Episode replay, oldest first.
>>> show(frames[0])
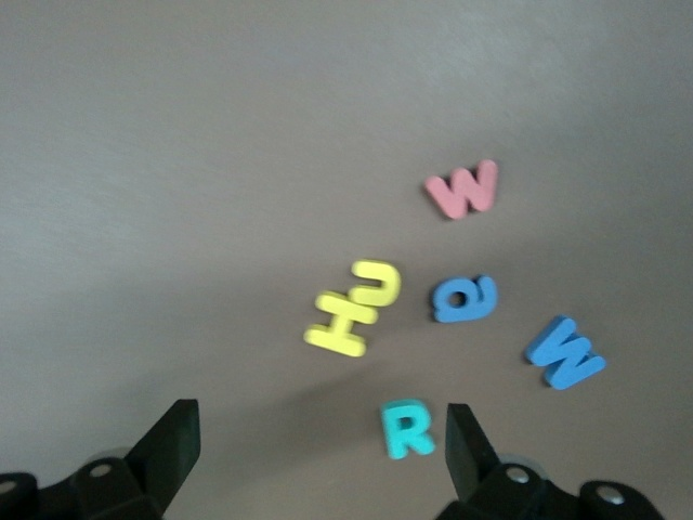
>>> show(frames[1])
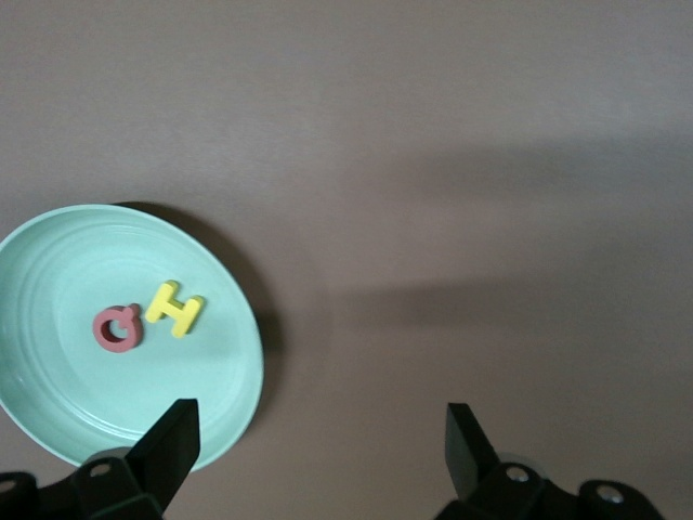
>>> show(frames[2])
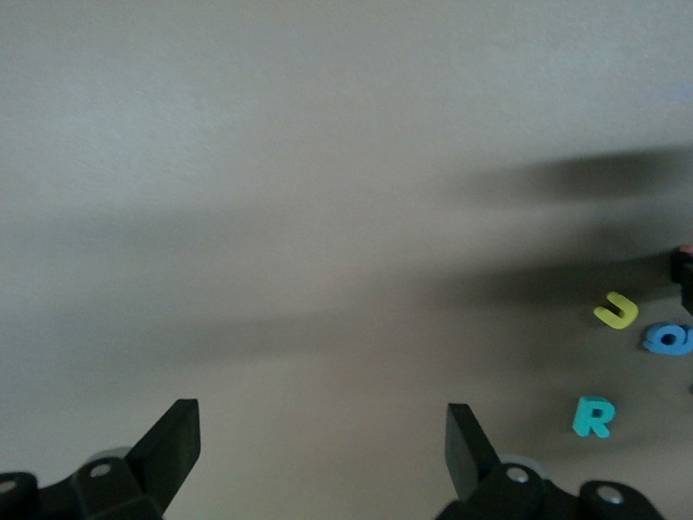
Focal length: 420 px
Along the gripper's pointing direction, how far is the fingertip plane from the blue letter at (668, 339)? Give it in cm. 15.6
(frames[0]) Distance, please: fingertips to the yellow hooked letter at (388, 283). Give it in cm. 8.4
